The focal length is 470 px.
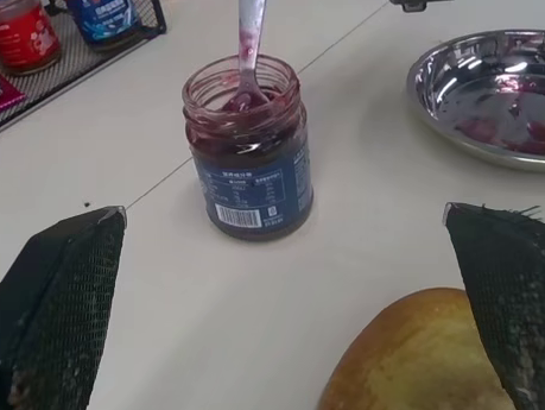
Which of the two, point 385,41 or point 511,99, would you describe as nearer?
point 511,99

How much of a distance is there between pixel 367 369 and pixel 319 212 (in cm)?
10.2

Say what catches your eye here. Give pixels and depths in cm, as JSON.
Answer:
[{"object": "spoon", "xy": [248, 33], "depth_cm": 20.9}, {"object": "jam-smeared dish", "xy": [534, 94], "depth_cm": 29.4}]

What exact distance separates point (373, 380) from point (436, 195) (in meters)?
0.122

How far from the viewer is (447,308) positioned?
0.185 metres

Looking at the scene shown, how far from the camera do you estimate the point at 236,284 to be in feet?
0.753

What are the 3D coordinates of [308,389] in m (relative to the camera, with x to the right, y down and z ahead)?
(0.014, 0.072, 0.190)

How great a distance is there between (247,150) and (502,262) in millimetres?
134

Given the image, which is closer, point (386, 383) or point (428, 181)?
point (386, 383)

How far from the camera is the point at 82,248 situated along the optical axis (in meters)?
0.077

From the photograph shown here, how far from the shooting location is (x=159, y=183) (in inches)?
11.41

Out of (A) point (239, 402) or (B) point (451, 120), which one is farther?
(B) point (451, 120)

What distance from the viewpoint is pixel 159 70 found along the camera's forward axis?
394 mm

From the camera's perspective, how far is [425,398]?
16.2 cm

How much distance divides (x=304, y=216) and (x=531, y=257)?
6.89 inches

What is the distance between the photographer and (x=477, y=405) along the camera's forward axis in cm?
15.9

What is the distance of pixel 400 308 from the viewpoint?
187 mm

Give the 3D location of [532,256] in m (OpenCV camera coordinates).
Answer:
(0.040, 0.008, 0.074)
